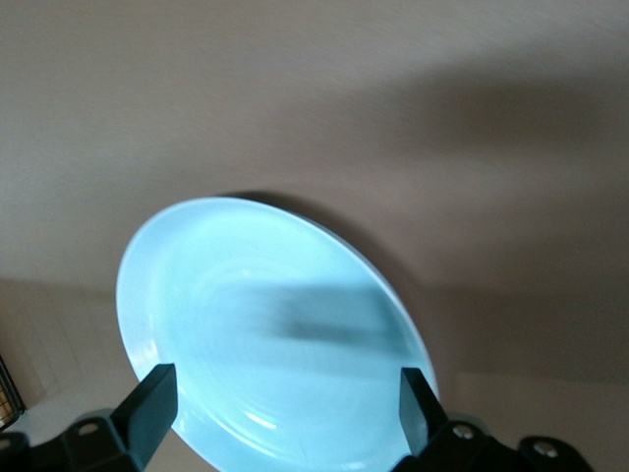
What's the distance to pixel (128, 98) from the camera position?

Approximately 7.5 inches.

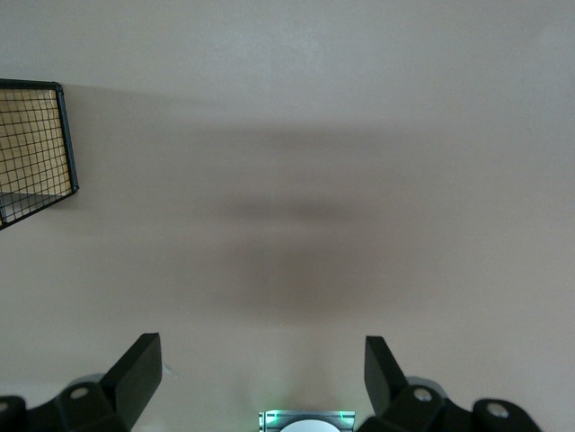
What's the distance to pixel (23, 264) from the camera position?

Approximately 22.8 inches.

